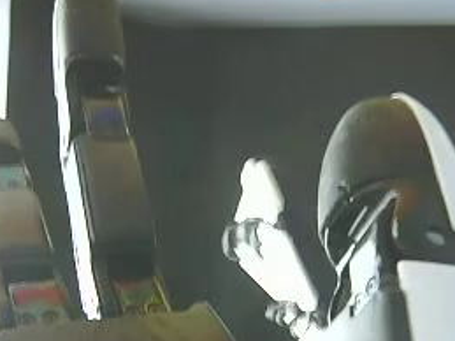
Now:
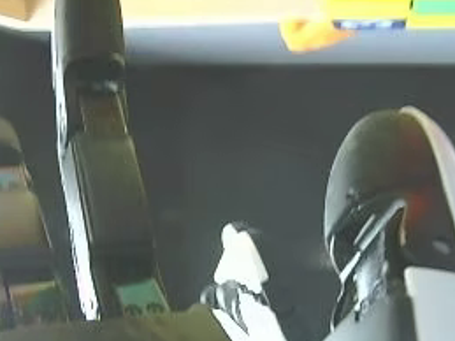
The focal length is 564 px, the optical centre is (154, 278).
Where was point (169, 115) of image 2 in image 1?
[200, 74]
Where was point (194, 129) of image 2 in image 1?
[224, 88]
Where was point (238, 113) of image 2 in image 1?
[268, 73]
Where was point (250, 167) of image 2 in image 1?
[279, 127]
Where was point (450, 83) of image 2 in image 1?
out of view
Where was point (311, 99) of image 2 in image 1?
[341, 59]
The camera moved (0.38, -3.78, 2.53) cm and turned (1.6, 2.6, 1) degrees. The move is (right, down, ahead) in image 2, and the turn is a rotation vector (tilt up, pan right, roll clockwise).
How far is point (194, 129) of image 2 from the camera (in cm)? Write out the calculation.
Match in image 1: (224, 88)
Lens distortion: small
With the camera's turn undone = (224, 88) rotated by (-1.6, -2.6, -1) degrees = (194, 105)
Disparity in y = 105 − 129 = -24 px
Pixels from centre = 105 − 278 = -173 px
Depth = (focal length × move down − pixels from centre × move ahead) / disparity = (564 × (-3.78) − (-173) × 2.53) / (-24) = (-2131.92 − (-437.69)) / (-24) = -1694.23 / (-24) = 70.6 cm
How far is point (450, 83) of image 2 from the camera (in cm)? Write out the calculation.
Match in image 1: out of view, so can't triangulate
Depth by eye ≈ 72.0 cm
